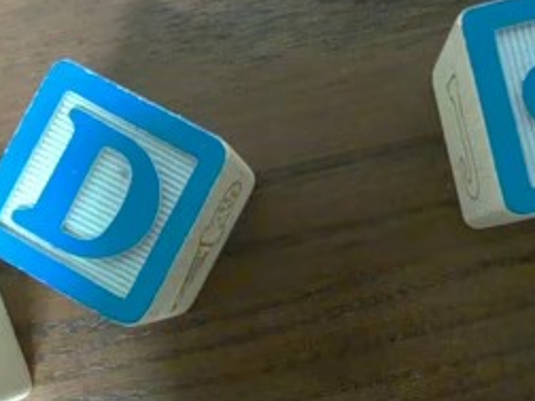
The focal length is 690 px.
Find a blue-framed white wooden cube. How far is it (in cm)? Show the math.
Position in the image: (113, 198)
Endpoints: (64, 291), (162, 108)
Size in pixels = sqrt((162 - 64)**2 + (291 - 108)**2) = 208 px
Real size ~ 2.9 cm
Depth = focal length * real size / size in pixels = 690 * 2.9 / 208 = 9.6 cm
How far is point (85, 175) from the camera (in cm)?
9.8
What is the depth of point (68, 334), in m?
0.13
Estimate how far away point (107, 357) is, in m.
0.13
